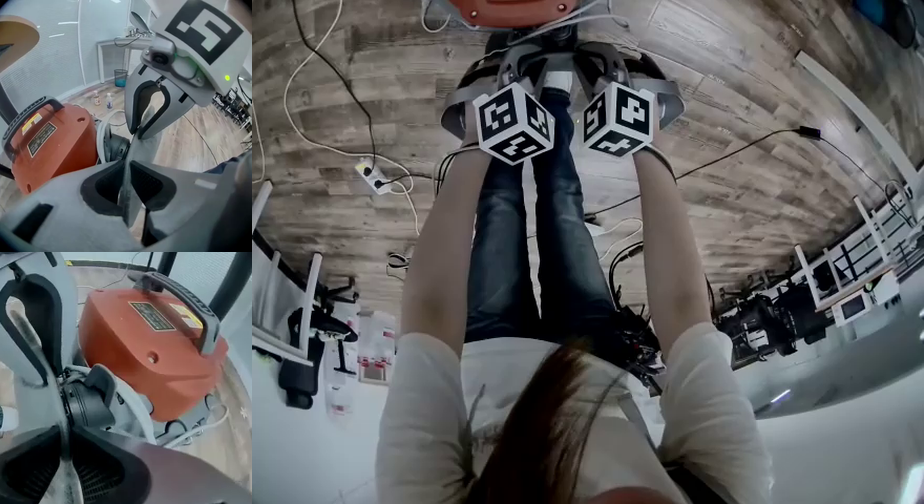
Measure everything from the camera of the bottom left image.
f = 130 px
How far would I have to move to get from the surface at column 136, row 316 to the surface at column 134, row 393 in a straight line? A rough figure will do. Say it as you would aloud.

nine centimetres

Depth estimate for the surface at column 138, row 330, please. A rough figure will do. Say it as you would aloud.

fifteen centimetres

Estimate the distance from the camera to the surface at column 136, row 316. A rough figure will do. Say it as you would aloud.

sixteen centimetres

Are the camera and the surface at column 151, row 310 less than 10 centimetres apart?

nope

